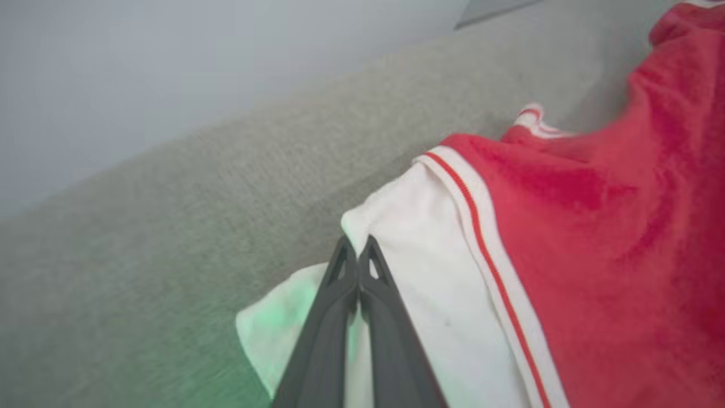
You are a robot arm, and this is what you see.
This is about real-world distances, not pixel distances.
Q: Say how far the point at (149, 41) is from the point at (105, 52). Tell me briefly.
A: Around 3.1 centimeters, point to point.
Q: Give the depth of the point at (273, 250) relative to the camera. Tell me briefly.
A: Its depth is about 12.5 centimeters.
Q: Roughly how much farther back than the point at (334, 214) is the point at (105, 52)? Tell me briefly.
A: Looks like 5.3 centimeters.
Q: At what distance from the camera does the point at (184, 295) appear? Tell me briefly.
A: Estimated at 11.2 centimeters.
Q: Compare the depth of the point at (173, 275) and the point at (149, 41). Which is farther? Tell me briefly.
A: I think the point at (149, 41).
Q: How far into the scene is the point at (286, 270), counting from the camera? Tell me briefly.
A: 12.1 centimeters.
